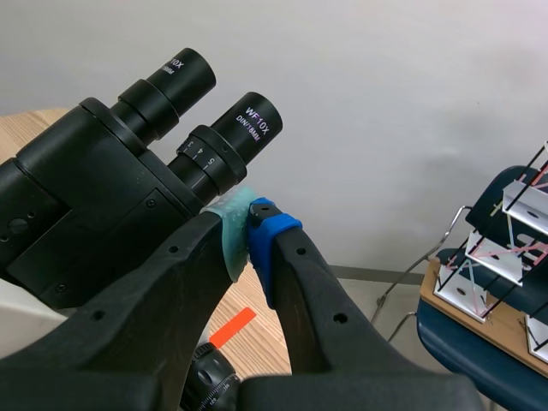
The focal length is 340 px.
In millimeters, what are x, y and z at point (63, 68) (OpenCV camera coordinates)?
(-580, -362, 888)

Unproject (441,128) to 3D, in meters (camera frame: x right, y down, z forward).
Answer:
(0.519, -0.243, 1.068)

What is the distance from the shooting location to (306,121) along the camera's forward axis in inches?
41.07

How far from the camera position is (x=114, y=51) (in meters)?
0.869

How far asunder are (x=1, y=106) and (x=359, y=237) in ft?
4.199

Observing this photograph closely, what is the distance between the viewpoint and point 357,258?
1.464m

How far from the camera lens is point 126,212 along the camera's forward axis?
0.455 feet

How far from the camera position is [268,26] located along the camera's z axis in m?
0.861

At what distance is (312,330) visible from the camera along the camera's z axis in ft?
0.210

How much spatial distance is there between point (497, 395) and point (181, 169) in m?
1.036

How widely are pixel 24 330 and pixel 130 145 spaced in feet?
0.260

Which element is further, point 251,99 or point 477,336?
point 477,336

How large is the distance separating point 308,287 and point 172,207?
0.297ft

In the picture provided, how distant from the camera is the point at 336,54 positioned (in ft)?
2.991

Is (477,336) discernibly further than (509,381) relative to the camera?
Yes

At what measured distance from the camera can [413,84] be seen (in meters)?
0.973

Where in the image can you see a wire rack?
[506, 257]
